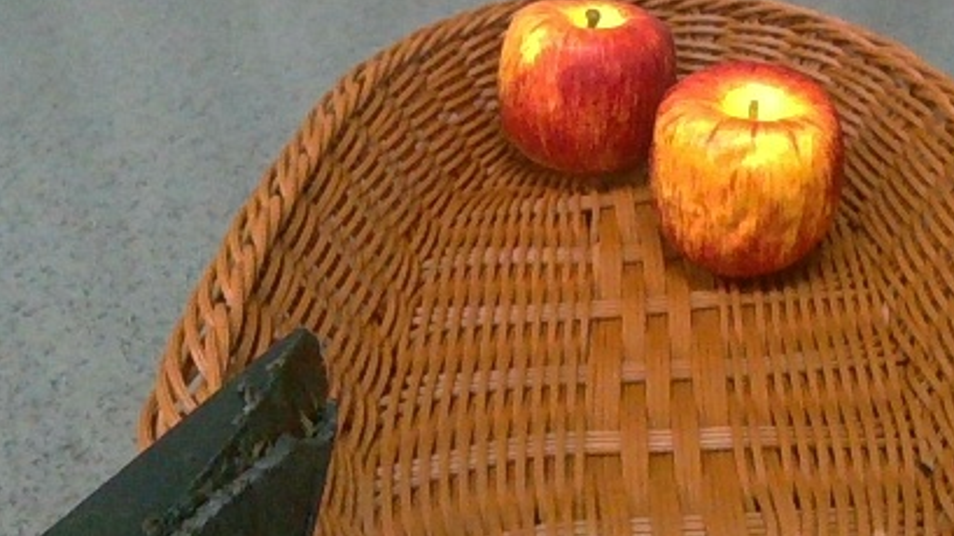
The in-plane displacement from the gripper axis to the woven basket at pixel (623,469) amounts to 1 cm to the left and 14 cm down.
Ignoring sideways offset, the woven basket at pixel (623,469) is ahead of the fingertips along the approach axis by 10 cm.
